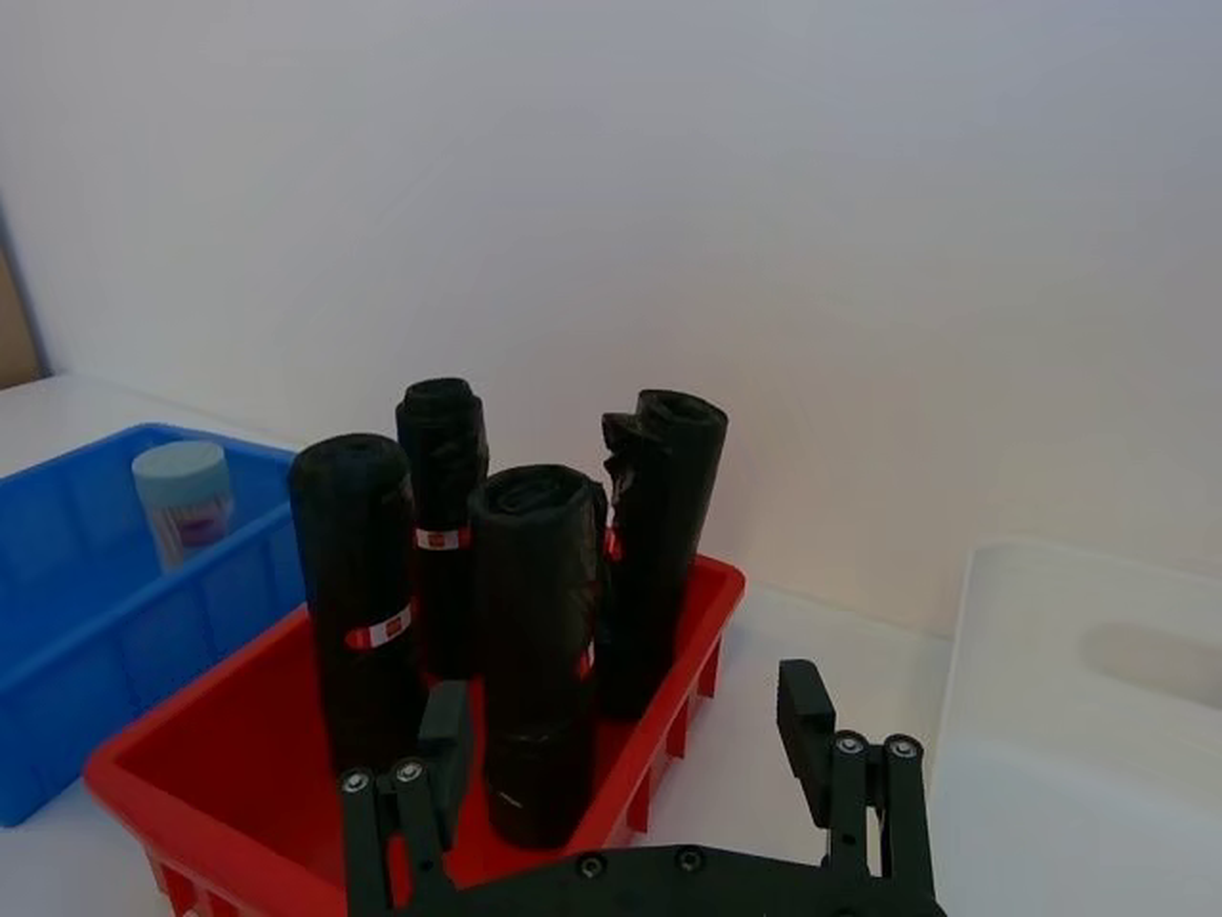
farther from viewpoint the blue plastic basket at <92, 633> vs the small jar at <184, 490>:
small jar
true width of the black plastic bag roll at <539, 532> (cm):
4.2
